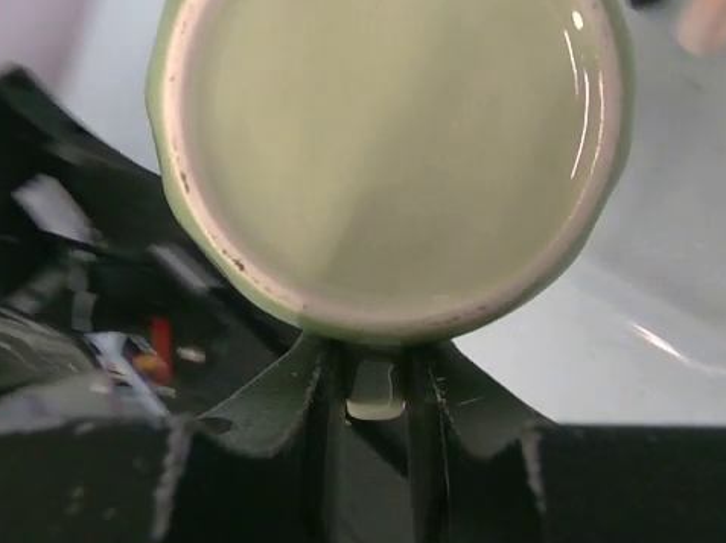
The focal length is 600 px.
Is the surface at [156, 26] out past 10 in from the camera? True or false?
True.
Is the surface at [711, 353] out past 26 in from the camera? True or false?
False.
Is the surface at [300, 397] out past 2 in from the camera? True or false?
True.
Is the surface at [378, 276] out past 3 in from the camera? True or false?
True.
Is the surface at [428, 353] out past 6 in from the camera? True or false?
False.
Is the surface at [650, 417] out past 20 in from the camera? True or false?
False.
